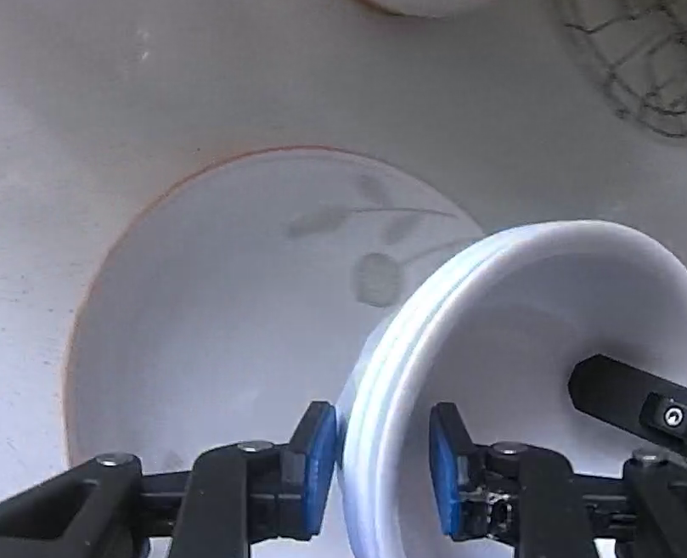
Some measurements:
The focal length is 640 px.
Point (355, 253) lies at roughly 26 centimeters from the camera.
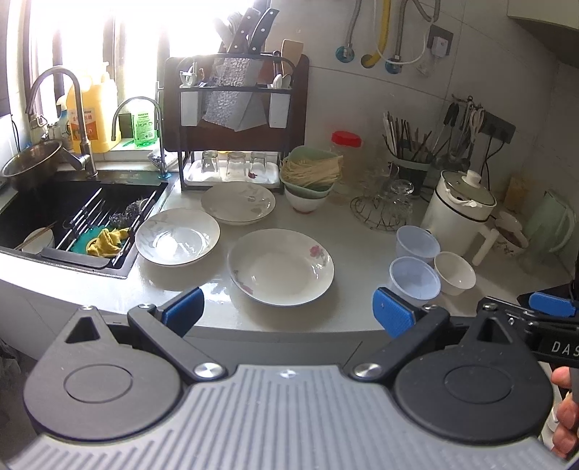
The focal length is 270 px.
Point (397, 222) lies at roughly 72 centimeters from the camera.
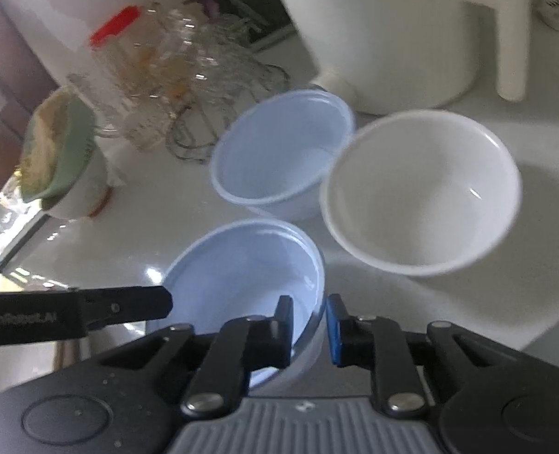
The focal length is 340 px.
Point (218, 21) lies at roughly 36 centimeters from the camera.
